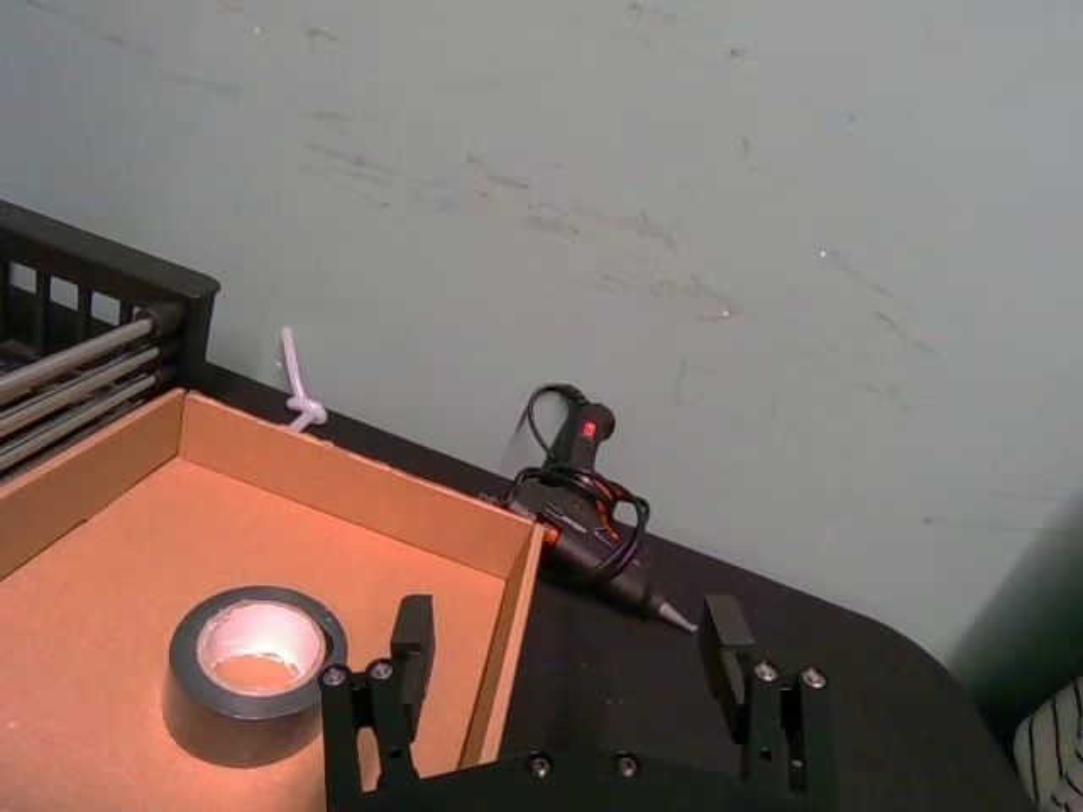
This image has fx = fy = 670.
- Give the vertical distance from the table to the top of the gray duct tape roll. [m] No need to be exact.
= 0.03
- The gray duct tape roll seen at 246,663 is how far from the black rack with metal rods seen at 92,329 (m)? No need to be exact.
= 0.21
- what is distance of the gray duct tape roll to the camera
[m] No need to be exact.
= 0.26
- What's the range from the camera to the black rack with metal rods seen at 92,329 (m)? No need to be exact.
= 0.35
